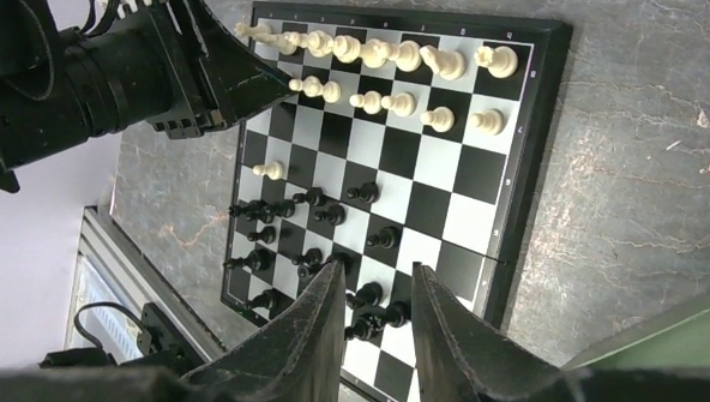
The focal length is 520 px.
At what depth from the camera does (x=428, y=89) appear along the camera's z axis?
33.9 cm

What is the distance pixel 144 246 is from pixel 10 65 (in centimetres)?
41.9

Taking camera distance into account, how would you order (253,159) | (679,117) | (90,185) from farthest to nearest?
1. (90,185)
2. (253,159)
3. (679,117)

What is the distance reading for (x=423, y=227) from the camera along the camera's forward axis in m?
0.349

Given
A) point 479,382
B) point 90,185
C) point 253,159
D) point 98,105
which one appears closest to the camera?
point 479,382

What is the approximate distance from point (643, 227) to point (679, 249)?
0.81 inches

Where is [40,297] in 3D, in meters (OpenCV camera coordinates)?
(-0.465, 0.143, 0.785)

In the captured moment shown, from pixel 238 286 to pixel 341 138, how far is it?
0.630ft

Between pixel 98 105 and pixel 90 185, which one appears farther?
pixel 90 185

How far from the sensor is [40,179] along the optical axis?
27.69 inches

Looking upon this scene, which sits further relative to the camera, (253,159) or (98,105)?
(253,159)

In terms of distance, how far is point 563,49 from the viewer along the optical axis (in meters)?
0.290

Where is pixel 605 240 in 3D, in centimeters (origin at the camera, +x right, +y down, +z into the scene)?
(14.2, 2.3, 28.5)

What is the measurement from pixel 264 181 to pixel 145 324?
30.5 cm

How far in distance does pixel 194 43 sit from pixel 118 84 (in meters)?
0.054

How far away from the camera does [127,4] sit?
0.331m

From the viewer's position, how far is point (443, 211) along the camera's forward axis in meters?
0.337

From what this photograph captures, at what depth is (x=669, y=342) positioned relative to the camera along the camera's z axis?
26.3 centimetres

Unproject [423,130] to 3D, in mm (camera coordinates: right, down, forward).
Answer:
(47, -47, 344)

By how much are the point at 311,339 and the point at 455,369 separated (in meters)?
0.027

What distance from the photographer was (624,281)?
0.279 metres

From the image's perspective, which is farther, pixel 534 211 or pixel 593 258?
pixel 534 211

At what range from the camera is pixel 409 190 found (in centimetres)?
35.5
